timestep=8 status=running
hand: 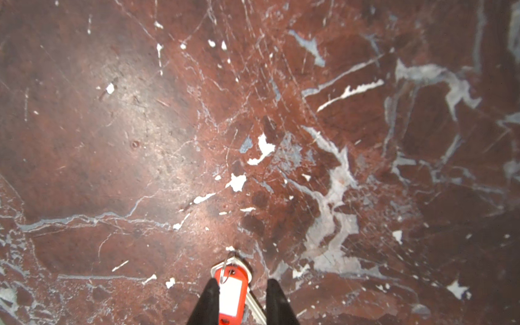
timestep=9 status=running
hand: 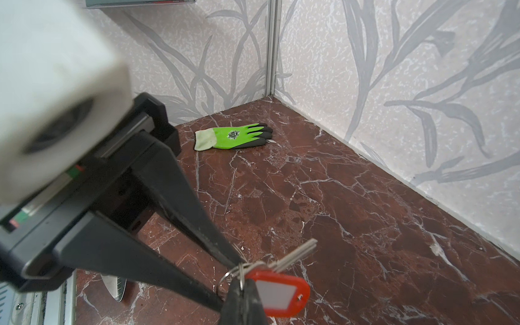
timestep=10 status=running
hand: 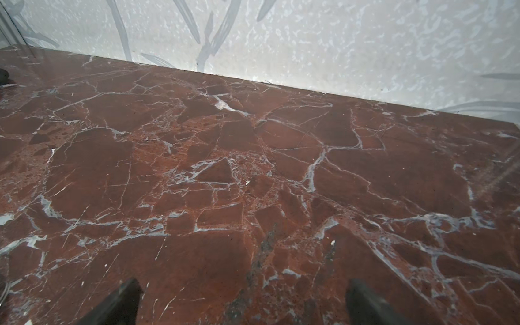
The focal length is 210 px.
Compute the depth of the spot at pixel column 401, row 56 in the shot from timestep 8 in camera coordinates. 10.4 centimeters
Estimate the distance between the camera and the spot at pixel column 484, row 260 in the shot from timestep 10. 19.6 centimeters
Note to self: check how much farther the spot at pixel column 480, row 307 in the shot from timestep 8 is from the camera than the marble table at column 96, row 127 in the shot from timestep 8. 2.5 centimeters
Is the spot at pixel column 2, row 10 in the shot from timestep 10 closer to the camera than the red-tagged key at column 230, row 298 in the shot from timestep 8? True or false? false
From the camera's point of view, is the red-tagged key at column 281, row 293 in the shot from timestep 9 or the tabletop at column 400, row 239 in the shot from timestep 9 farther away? the tabletop
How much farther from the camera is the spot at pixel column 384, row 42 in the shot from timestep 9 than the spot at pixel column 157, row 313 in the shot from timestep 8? 38.1 centimeters
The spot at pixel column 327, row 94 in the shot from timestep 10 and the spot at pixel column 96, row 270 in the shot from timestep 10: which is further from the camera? the spot at pixel column 327, row 94 in the shot from timestep 10
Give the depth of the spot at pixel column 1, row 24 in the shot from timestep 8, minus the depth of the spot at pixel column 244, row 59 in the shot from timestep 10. -33.9 centimeters
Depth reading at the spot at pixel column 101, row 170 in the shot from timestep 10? 23.2 centimeters
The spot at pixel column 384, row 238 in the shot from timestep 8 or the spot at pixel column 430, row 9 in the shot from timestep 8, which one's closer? the spot at pixel column 430, row 9 in the shot from timestep 8
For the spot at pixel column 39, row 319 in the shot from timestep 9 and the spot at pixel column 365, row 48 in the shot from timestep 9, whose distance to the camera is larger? the spot at pixel column 365, row 48 in the shot from timestep 9
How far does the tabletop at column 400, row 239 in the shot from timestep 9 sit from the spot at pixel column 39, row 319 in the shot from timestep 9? 65.2 centimeters
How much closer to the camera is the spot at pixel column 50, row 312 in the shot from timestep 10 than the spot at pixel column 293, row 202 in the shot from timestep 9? 34.9 centimeters
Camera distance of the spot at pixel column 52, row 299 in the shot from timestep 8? 13.5 centimeters
